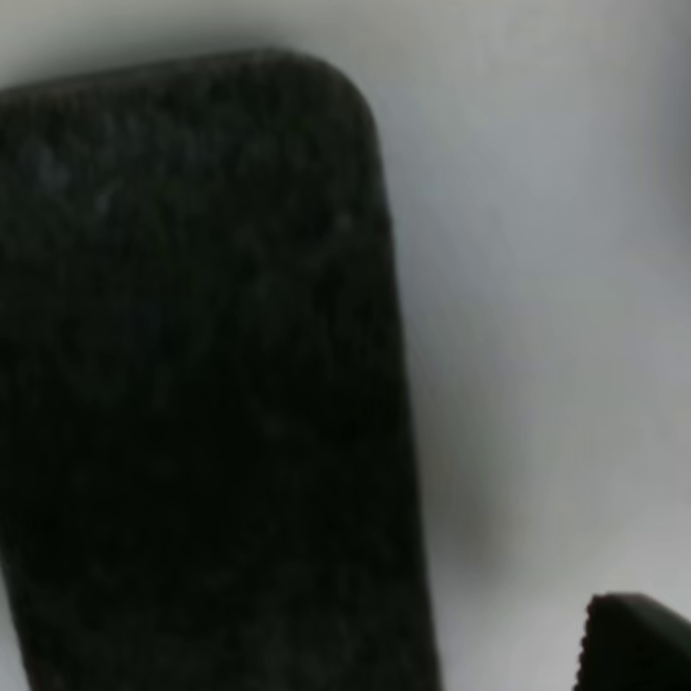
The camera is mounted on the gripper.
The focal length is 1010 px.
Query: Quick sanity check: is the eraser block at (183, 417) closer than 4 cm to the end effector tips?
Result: Yes.
